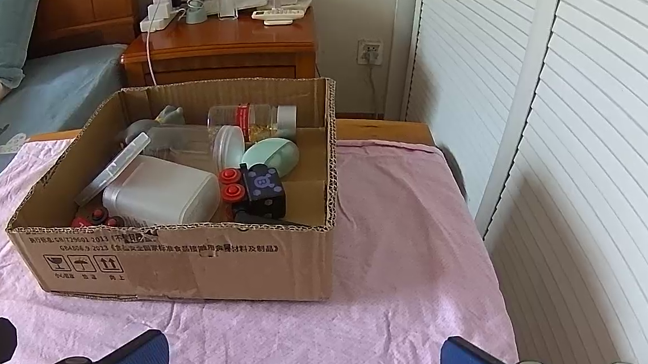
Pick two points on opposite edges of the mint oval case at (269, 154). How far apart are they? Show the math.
Actual size ~ 5.0 cm
Opposite edges: (248, 148), (298, 162)
Size in pixels = sqrt((298 - 248)**2 + (162 - 148)**2) = 52 px
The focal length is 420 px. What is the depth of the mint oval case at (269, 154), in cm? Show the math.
Depth = focal length * actual size / size in pixels = 420 * 5.0 / 52 = 40.4 cm
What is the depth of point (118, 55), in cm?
94.7
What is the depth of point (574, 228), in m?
0.457
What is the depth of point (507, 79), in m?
0.666
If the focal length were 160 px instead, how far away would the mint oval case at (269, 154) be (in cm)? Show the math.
Depth = focal length * actual size / size in pixels = 160 * 5.0 / 52 = 15.4 cm
